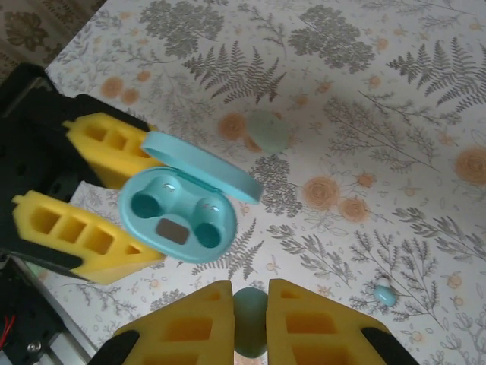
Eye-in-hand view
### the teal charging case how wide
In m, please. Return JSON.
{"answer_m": 0.057}

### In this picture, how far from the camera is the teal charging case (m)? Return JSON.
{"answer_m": 0.145}

